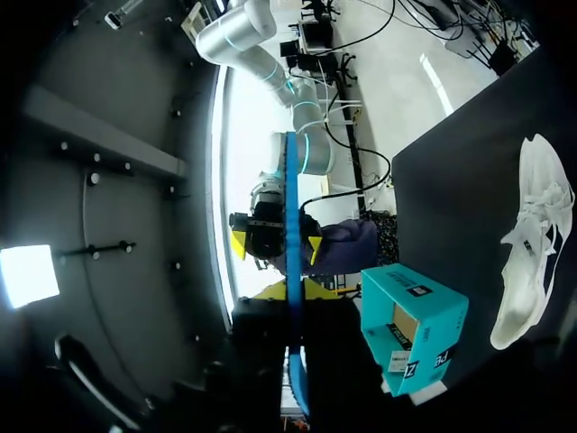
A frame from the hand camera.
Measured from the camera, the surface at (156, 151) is 223.6 centimeters away.
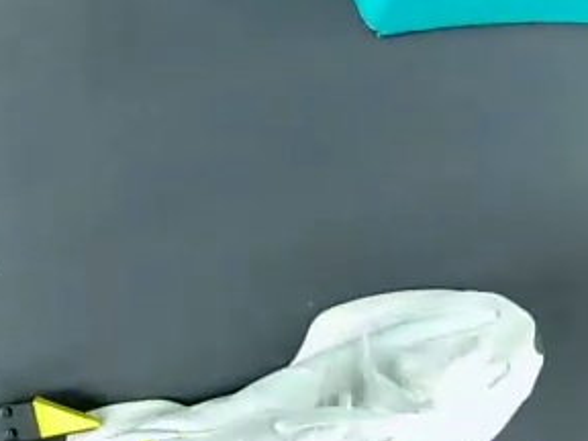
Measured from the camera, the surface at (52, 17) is 27.6 centimeters away.
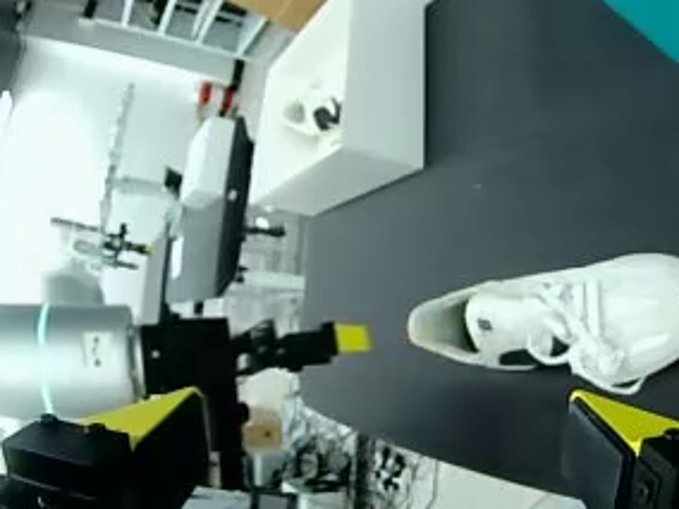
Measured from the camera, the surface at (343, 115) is 66.3 centimeters away.
